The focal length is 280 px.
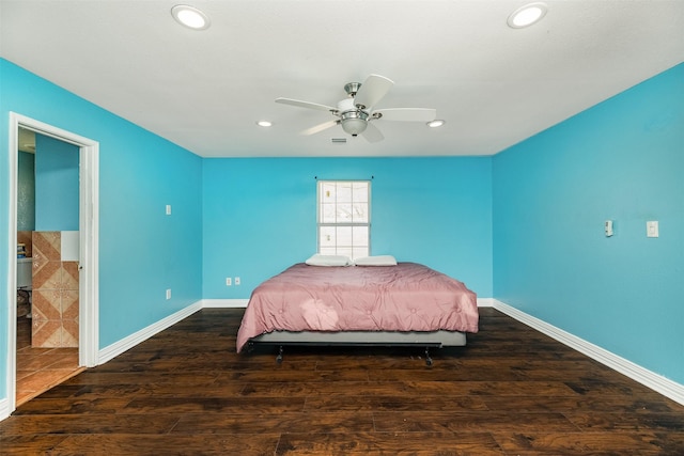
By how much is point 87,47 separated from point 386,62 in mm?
1789

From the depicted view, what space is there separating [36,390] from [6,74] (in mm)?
2143

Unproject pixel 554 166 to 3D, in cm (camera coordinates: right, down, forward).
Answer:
(226, -66, 301)

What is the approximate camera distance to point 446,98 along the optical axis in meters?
2.34

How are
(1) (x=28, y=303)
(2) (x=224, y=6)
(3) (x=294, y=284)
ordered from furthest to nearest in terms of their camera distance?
(1) (x=28, y=303), (3) (x=294, y=284), (2) (x=224, y=6)

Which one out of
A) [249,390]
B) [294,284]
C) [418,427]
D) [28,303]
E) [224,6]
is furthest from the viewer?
[28,303]

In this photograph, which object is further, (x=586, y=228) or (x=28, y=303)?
(x=28, y=303)

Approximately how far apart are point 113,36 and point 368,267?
3040 mm

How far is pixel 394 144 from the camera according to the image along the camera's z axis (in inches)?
143

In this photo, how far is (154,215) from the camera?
126 inches

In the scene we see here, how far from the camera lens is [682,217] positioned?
1.88 metres

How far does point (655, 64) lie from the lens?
1.86 meters

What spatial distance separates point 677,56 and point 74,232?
4879 mm

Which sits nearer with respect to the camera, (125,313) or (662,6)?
(662,6)

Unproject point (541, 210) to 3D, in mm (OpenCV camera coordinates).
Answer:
(2275, -195, 3225)

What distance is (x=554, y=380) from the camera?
2.13 meters

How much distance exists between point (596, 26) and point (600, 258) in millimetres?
1903

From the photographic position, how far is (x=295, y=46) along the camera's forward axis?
1652mm

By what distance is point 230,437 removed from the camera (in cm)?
159

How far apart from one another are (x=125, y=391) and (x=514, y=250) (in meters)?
4.28

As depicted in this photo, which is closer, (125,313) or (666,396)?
(666,396)

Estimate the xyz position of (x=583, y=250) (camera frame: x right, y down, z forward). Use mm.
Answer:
(2273, 212, 2664)

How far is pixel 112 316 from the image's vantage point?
2596mm
